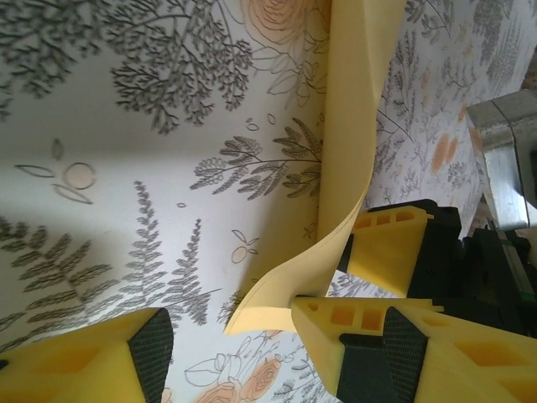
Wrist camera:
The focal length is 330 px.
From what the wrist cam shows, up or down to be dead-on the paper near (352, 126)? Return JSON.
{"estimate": "up"}

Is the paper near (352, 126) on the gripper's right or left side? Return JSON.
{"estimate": "right"}

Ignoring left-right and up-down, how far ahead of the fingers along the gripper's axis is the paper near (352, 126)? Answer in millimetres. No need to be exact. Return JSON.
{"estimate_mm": 70}

